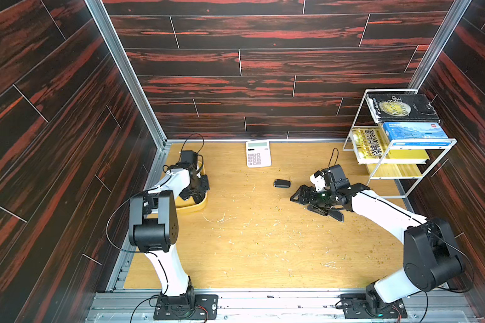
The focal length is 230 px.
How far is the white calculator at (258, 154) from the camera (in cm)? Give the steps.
True span ≈ 11.7 cm
Opposite edges: (246, 154), (269, 154)
Apparent span = 269 − 246 = 23 px
Distance = focal length × true span ÷ apparent span = 230 × 11.7 ÷ 23 = 117.0 cm
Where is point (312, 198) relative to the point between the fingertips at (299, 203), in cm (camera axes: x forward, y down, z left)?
-9.6, -3.6, -3.0
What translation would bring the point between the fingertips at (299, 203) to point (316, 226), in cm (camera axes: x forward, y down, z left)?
4.2, 9.7, -7.6
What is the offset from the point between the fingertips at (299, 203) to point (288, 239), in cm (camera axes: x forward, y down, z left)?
1.0, 14.2, 4.2
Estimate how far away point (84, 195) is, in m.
0.731
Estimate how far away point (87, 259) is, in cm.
74.0
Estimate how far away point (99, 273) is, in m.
0.797
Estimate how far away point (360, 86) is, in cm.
100.8
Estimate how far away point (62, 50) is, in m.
0.648
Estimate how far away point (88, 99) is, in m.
0.746
